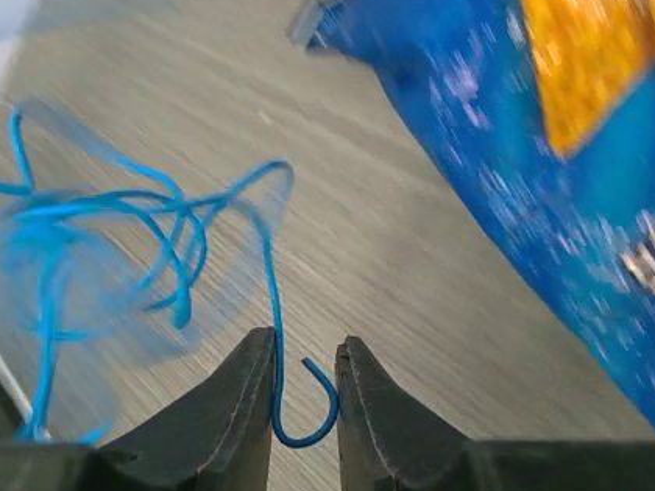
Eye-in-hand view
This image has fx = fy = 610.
**what is distance between the point at [590, 206] and the point at [230, 187]
Measure in cm. A rough figure will do. Just the number.**
17

**Estimate the camera's range to the point at [644, 303]. Measure in cm. A rough figure will do. Just the number.**
16

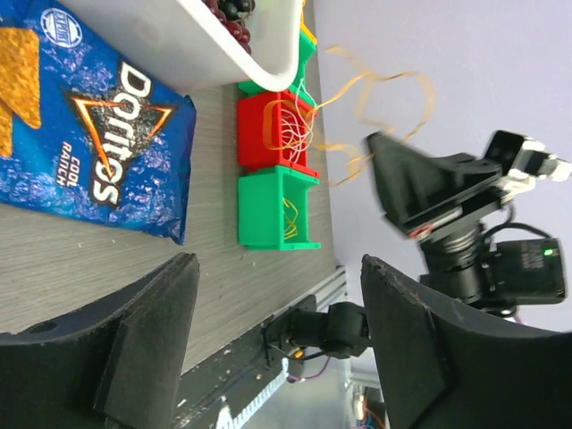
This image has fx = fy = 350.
**what is distance between the point at [231, 393] and the point at [468, 156]
Measure in cm. A rough figure will do. Just the number.**
43

**Estimate the camera's range to the point at [231, 393]. Measure in cm. A rough figure will do. Just the number.**
49

